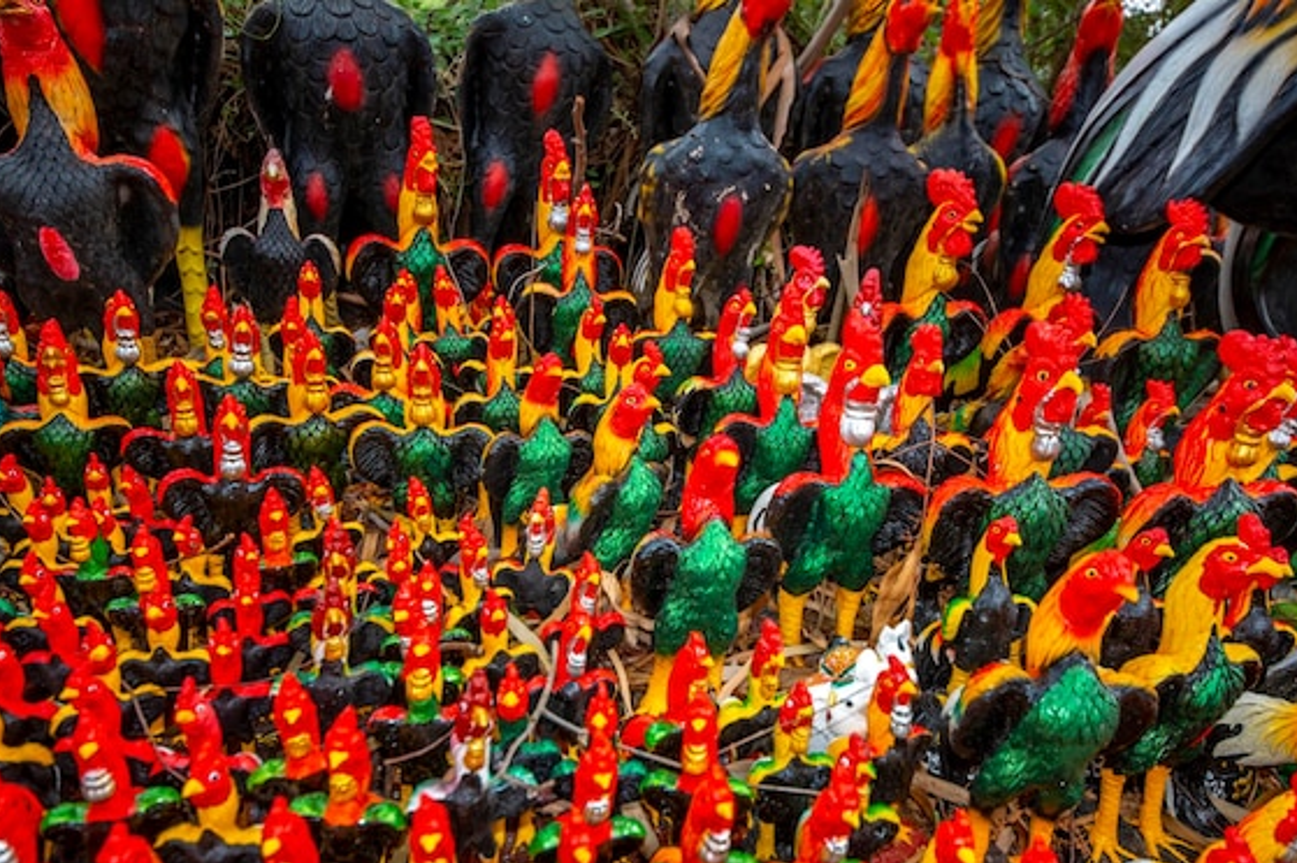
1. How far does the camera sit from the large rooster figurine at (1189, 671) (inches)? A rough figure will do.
It's about 56 in away.
